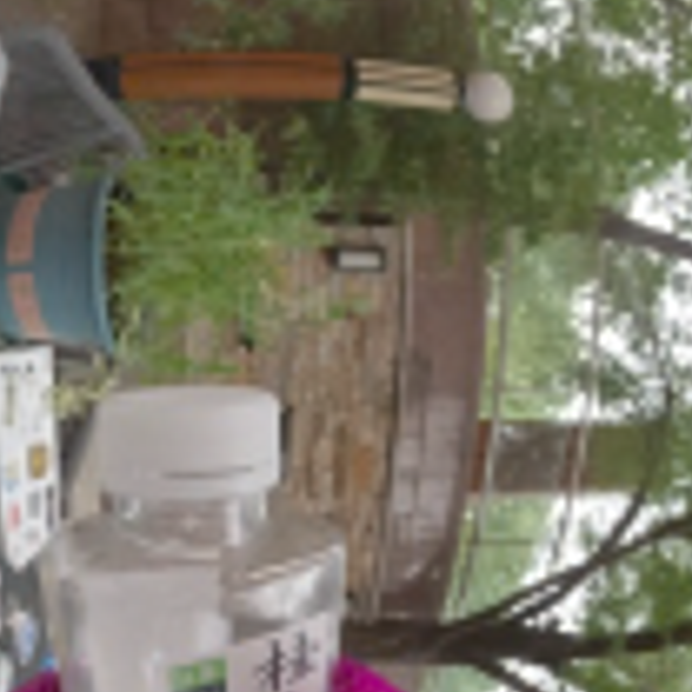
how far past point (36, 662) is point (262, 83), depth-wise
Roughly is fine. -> 177 cm
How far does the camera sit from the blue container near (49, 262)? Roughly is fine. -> 37 cm
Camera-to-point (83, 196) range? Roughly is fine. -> 38 cm
